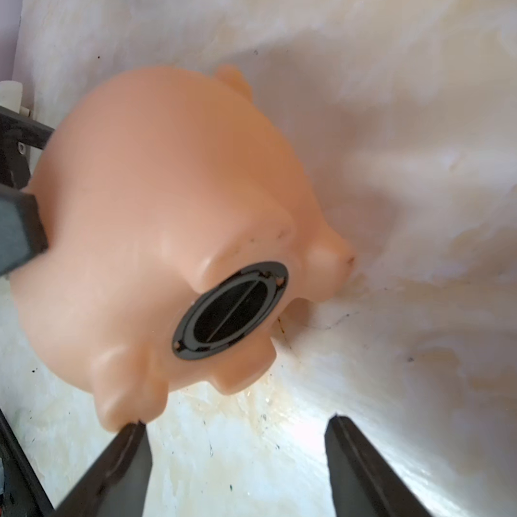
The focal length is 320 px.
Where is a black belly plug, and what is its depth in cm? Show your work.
Pixel: (229, 310)
Edge pixels: (172, 350), (287, 273)
Apparent span = √((287 − 172)² + (350 − 273)²) = 138 px
Actual span ≈ 4.3 cm
Depth = focal length × actual span / apparent span = 320 × 4.3 / 138 = 10.0 cm
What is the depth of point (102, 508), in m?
0.066
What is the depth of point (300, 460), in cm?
14.5
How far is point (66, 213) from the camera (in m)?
0.089
